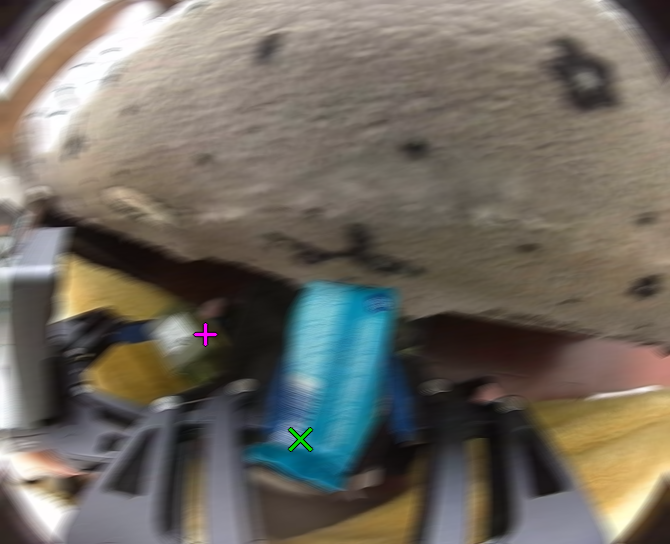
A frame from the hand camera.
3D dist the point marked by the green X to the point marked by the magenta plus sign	112 millimetres
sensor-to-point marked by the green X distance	84 millimetres
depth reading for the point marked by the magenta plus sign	162 millimetres
